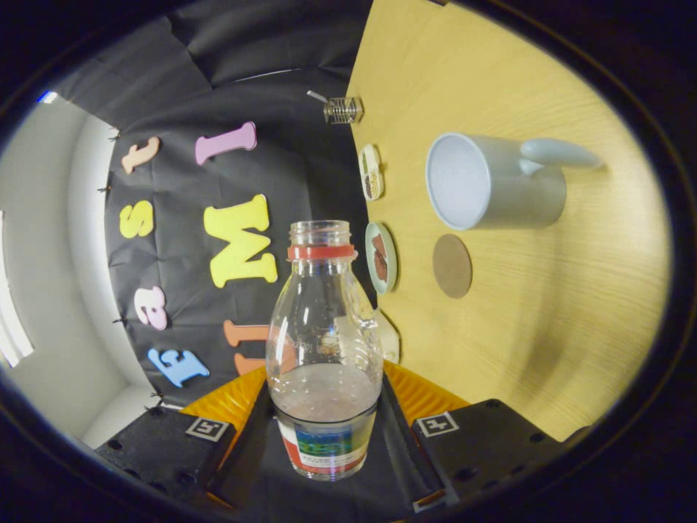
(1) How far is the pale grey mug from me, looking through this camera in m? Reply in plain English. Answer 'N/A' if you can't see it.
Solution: The distance between the lens and the pale grey mug is 0.108 meters.
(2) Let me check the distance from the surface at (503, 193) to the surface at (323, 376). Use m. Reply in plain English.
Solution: The straight-line distance between the surface at (503, 193) and the surface at (323, 376) is 0.145 meters.
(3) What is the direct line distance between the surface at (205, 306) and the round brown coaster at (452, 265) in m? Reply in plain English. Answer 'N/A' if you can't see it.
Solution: A straight line from the surface at (205, 306) to the round brown coaster at (452, 265) would be 0.942 meters long.
